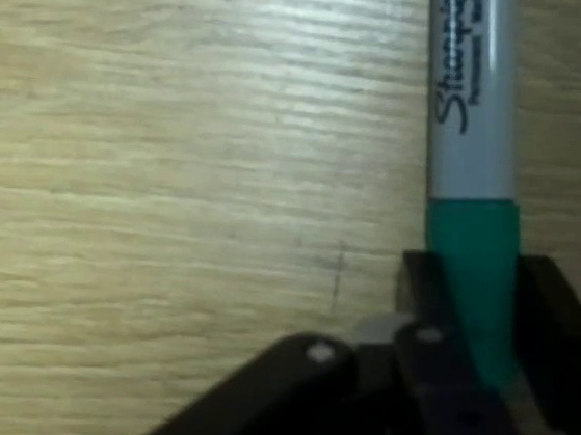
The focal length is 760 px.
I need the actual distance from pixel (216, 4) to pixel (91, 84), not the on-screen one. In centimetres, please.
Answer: About 3.5 cm, straight-line.
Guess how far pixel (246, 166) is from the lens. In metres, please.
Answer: Estimated at 0.184 m.
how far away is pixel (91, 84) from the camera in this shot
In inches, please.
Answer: I'd say 7.3 in.
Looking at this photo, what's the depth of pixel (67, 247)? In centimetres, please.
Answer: Looks like 18.7 cm.
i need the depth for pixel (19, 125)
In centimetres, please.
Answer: Roughly 18.6 cm.
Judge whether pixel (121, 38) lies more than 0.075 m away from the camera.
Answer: yes
